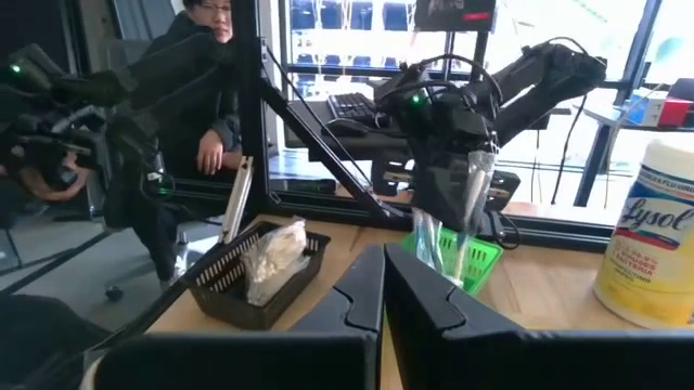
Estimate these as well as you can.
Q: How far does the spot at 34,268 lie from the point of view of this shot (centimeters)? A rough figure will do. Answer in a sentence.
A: The depth of the spot at 34,268 is 173 cm.
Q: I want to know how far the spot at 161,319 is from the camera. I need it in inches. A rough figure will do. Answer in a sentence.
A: The depth of the spot at 161,319 is 15 in.
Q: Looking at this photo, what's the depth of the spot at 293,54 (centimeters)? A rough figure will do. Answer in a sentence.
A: Relative to the camera, the spot at 293,54 sits at a depth of 322 cm.
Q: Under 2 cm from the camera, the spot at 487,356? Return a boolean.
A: false
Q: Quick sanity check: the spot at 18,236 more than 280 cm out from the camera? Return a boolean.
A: false
